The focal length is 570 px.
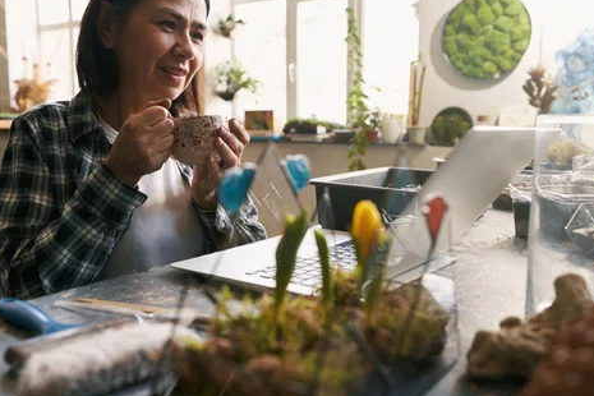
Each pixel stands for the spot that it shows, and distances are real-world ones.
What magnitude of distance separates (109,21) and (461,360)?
1.08 m

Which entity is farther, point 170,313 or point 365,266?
point 170,313

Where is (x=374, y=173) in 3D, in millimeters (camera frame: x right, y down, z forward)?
(194, -62, 1436)

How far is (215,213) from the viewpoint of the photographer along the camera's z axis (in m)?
1.24

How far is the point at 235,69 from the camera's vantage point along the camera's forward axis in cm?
416

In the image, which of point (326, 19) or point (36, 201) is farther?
point (326, 19)

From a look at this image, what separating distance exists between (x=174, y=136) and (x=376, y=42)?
293 cm

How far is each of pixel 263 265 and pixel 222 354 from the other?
48cm

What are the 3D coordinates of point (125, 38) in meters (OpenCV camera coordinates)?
(-0.38, -0.35, 1.26)

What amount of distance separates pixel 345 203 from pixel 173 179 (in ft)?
1.29

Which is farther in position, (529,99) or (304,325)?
(529,99)

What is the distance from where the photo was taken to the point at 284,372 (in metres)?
0.35

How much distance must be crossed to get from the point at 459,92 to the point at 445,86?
88 mm

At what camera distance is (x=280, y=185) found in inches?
19.3

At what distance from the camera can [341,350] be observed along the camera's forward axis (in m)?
0.35

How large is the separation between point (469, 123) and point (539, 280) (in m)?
2.46

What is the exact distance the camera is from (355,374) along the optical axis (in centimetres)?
35

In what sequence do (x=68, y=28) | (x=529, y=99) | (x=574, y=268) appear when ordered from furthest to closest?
(x=68, y=28) → (x=529, y=99) → (x=574, y=268)

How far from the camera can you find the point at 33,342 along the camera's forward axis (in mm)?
500

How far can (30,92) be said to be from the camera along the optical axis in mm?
4960

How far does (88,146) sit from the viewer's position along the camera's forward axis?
118cm

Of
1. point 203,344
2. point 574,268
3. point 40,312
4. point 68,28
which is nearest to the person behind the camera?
point 203,344

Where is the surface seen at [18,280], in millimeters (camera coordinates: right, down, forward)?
(-486, 144, 992)
